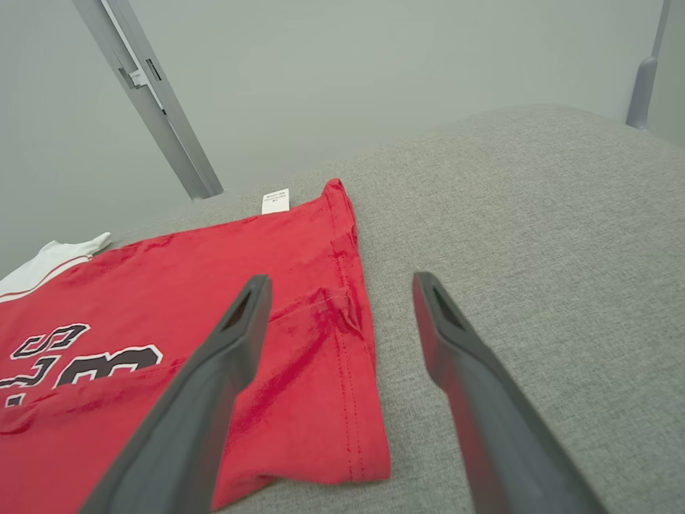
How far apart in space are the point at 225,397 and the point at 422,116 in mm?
742

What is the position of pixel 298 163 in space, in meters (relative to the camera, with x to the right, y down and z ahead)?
(-0.090, -0.194, 0.726)

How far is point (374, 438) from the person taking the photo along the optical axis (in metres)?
0.159

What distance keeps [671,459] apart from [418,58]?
67.8 centimetres

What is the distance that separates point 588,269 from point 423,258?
0.097 m

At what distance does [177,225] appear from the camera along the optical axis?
1.236 feet

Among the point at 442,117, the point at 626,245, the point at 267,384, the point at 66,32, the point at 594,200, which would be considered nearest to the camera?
the point at 267,384

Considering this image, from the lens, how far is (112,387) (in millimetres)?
212

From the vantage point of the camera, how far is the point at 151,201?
72.4 centimetres

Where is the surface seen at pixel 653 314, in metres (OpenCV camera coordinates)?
(0.162, 0.030, 0.185)

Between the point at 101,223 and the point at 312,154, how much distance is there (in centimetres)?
47.4

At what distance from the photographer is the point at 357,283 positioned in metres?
0.235

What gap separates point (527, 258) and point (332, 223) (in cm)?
14.3

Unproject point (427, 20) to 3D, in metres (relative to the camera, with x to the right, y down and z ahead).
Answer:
(0.148, -0.414, 0.615)

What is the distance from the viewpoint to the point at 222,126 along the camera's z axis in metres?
0.655

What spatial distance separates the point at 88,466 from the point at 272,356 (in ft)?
0.383

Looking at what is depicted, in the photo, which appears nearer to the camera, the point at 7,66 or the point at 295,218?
the point at 295,218

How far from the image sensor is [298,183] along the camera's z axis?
0.385m

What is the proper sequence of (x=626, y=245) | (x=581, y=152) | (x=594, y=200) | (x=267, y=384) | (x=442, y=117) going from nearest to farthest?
(x=267, y=384) < (x=626, y=245) < (x=594, y=200) < (x=581, y=152) < (x=442, y=117)

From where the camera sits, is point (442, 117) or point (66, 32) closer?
point (66, 32)

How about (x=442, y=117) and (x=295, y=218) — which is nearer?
(x=295, y=218)

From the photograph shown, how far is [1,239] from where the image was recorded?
70.3cm

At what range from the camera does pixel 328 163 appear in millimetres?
414
